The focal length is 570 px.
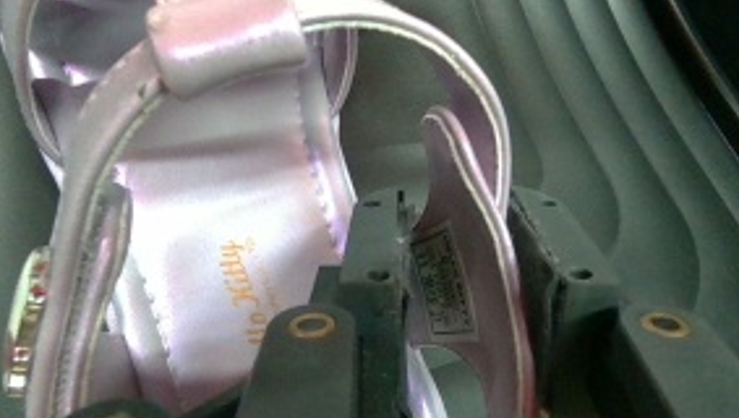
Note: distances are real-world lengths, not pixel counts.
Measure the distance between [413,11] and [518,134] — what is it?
5.1 centimetres

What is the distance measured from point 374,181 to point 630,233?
0.248 ft

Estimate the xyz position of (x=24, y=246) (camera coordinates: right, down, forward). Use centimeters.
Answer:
(-7.4, 0.8, 12.6)

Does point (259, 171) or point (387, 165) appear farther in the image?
point (387, 165)

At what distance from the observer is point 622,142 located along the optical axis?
17.1cm

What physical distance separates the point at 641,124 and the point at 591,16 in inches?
1.65

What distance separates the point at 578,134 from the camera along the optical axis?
0.170 meters

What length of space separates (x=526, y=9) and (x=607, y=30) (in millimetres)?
29

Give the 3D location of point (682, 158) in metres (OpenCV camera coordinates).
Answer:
(0.098, -0.016, 0.172)

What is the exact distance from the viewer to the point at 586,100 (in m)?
0.175

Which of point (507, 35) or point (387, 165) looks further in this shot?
point (507, 35)

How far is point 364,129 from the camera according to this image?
0.159m

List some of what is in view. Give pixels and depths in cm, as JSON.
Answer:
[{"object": "black ribbed tray", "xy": [630, 87], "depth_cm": 17.9}]

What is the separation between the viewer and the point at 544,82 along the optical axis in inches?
6.89

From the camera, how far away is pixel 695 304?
0.507ft

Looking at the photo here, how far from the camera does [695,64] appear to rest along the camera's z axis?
182 mm

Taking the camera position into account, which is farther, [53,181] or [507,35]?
[507,35]

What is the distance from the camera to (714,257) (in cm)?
16.1
